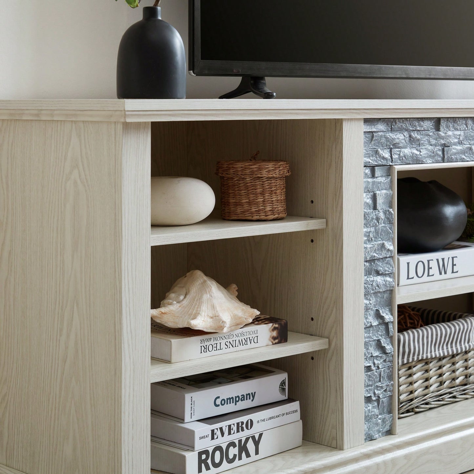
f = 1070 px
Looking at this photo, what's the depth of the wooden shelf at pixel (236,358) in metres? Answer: 1.76 m
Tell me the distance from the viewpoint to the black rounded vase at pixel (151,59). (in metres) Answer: 1.75 m
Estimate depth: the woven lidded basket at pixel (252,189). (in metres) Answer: 1.84 m
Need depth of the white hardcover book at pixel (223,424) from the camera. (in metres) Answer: 1.80 m
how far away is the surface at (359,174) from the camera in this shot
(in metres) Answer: 1.87 m
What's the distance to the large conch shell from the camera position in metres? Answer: 1.77 m
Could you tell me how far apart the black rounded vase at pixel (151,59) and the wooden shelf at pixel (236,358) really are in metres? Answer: 0.51 m
